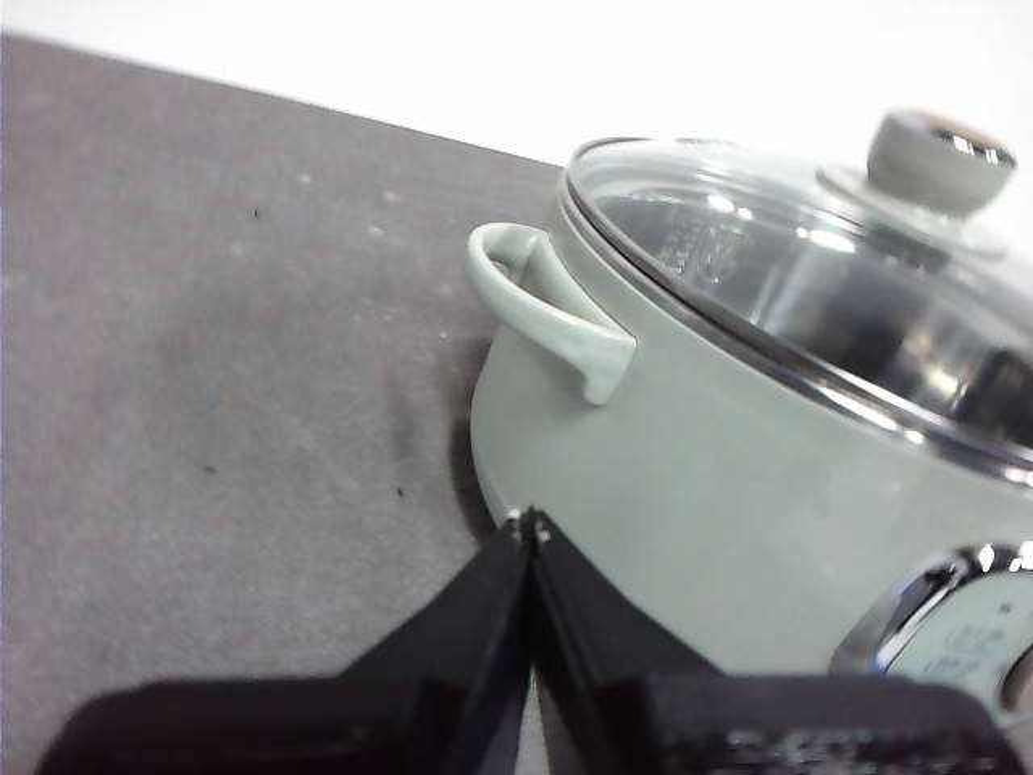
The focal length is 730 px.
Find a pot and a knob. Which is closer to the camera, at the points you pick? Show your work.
Pot: pixel (754, 380), depth: about 19.4 cm
Knob: pixel (933, 162), depth: about 24.4 cm
Depths: 19.4 < 24.4
Closer to the camera: pot
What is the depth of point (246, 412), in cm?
31.7
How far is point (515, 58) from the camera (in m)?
0.73
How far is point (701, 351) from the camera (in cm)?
20.1
